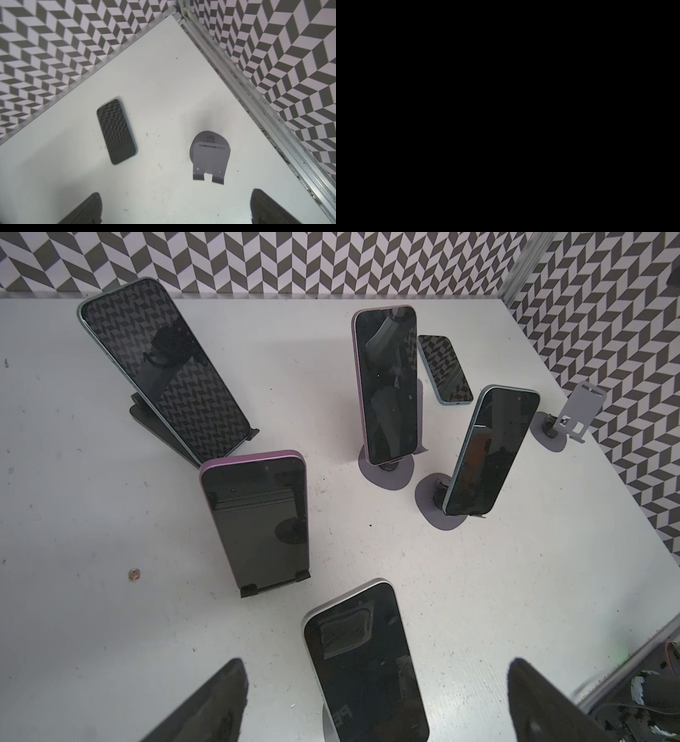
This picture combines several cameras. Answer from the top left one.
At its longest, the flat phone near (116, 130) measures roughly 14.3cm.
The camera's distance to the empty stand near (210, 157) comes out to 24.1cm.
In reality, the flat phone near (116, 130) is 7.2cm wide.
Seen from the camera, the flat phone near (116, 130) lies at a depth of 36.3cm.
